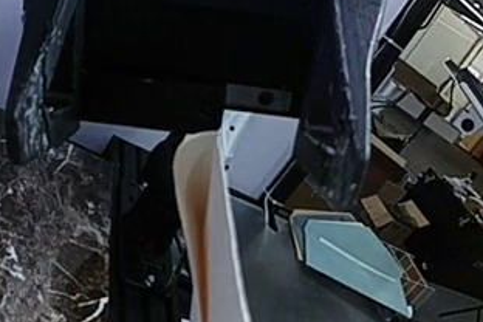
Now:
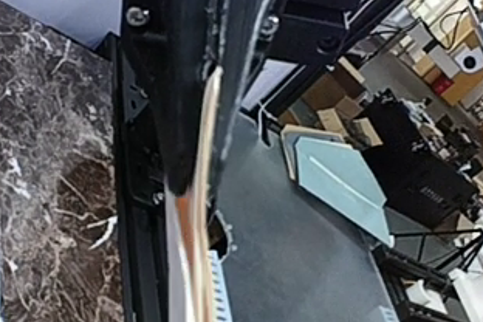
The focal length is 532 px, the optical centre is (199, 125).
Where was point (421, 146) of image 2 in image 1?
[468, 220]
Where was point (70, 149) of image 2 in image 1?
[66, 239]
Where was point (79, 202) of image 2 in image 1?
[72, 284]
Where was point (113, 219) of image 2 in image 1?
[105, 299]
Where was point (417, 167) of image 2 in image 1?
[466, 242]
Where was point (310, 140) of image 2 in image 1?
[319, 221]
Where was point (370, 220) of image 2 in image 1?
[385, 293]
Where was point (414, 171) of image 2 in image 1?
[463, 246]
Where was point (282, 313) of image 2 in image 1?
out of view
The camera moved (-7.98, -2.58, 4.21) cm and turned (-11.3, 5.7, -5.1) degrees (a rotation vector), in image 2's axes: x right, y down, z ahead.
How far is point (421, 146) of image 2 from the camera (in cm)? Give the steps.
In image 1: (468, 220)
Lens distortion: too large to triangulate
Depth ≈ 341.6 cm
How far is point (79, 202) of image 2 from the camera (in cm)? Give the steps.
In image 1: (72, 284)
Lens distortion: too large to triangulate
Depth ≈ 47.7 cm
